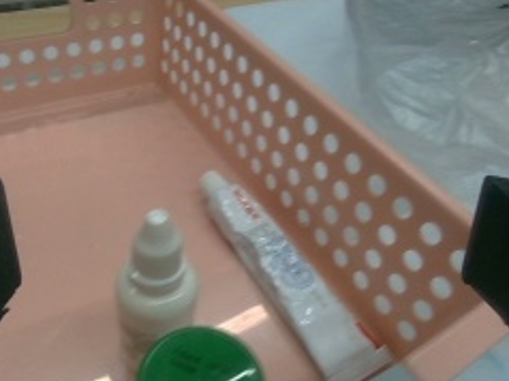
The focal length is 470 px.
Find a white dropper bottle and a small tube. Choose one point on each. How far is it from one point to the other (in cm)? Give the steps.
White dropper bottle: pixel (157, 281), depth ≈ 15.5 cm
Small tube: pixel (349, 356), depth ≈ 20.3 cm
Gap across the image ≈ 8.7 cm
Depth gap = 20.3 − 15.5 = 4.8 cm
Straight-line distance = √(gap across the image² + depth gap²) = √(8.7² + 4.8²) = 9.9 cm
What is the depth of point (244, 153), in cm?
27.2
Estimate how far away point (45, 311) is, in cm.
21.3
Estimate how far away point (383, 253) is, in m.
0.199
